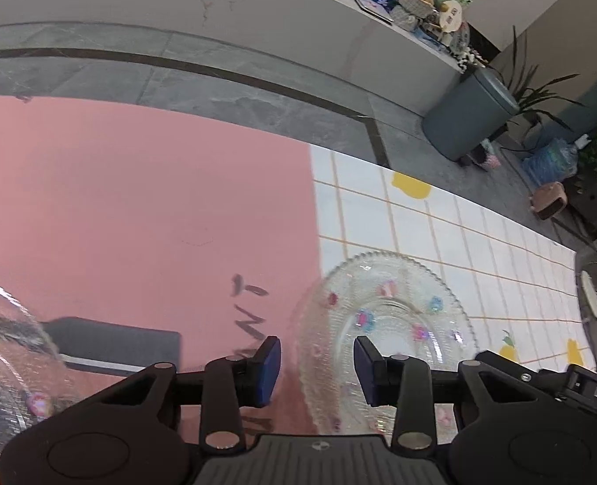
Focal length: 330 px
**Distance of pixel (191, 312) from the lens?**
about 0.161 meters

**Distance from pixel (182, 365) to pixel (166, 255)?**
about 0.060 meters

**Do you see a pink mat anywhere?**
yes

